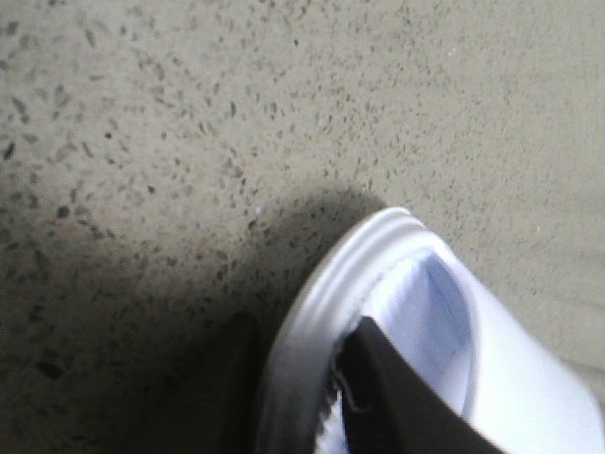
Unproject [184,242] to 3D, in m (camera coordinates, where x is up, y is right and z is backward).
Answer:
(-0.004, -0.027, -0.114)

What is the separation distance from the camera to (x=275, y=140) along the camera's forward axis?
0.130m

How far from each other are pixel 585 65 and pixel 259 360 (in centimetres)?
29.8

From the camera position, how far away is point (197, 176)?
0.373 feet

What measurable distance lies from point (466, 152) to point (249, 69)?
0.404 ft

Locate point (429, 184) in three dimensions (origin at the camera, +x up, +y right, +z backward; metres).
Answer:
(0.016, 0.049, -0.193)

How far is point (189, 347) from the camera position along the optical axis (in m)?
0.119

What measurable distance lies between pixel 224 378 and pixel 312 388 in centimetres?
2.7

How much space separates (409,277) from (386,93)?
0.061 metres

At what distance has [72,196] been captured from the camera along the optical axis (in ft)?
0.309

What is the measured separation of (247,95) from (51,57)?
0.045 metres

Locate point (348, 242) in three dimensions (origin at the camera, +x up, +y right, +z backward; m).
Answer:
(-0.004, 0.011, -0.126)

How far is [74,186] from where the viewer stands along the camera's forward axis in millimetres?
94

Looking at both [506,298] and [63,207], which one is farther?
[506,298]

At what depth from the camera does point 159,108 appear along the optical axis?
4.11 inches

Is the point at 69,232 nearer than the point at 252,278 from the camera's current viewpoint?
Yes

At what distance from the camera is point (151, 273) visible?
109mm

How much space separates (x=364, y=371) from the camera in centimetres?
9.4

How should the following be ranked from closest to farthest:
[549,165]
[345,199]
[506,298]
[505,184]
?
[345,199] → [505,184] → [506,298] → [549,165]

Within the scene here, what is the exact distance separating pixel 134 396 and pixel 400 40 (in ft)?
0.429

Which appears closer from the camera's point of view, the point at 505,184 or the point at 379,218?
the point at 379,218

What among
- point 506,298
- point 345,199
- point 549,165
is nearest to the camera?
point 345,199

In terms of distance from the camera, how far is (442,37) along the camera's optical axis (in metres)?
0.184
